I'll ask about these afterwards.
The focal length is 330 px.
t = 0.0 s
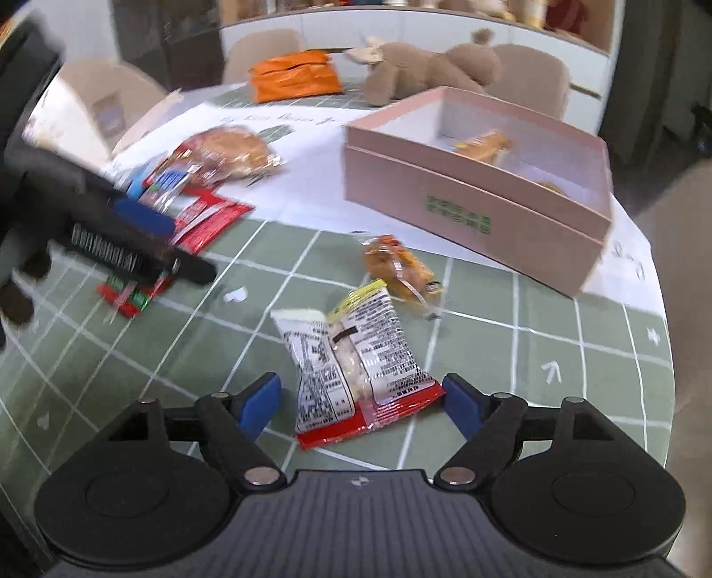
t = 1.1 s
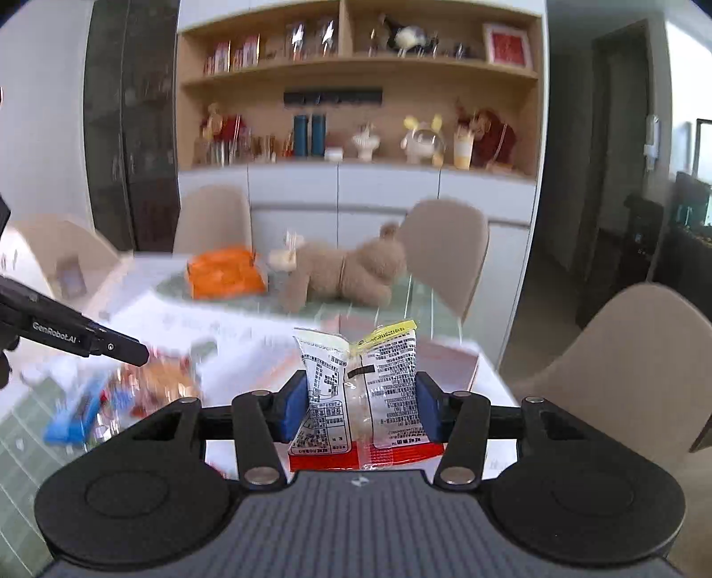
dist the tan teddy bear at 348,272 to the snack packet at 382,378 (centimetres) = 46
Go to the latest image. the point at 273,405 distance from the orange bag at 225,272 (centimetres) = 57
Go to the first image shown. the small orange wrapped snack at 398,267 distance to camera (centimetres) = 19
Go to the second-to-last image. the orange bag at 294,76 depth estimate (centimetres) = 48
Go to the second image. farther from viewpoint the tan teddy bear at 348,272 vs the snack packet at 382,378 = tan teddy bear
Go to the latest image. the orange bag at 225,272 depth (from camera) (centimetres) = 61
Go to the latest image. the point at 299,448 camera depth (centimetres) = 12
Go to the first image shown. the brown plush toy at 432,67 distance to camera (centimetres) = 42
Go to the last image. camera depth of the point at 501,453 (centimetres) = 31
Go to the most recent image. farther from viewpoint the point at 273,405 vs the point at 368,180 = point at 368,180
